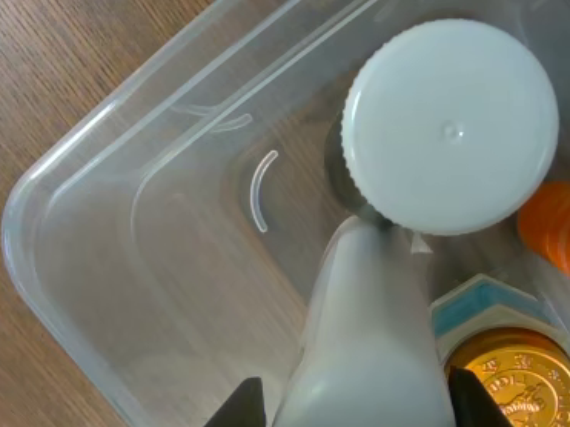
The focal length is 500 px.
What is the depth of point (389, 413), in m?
0.075
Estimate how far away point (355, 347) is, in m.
0.083
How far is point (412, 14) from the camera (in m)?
0.173
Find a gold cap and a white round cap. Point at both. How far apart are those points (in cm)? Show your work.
Gold cap: at (518, 363), depth ≈ 13.7 cm
White round cap: at (450, 111), depth ≈ 6.9 cm
Gap across the image ≈ 6.5 cm
Depth gap = 13.7 - 6.9 = 6.8 cm
Straight-line distance = √(gap across the image² + depth gap²) = √(6.5² + 6.8²) = 9.4 cm
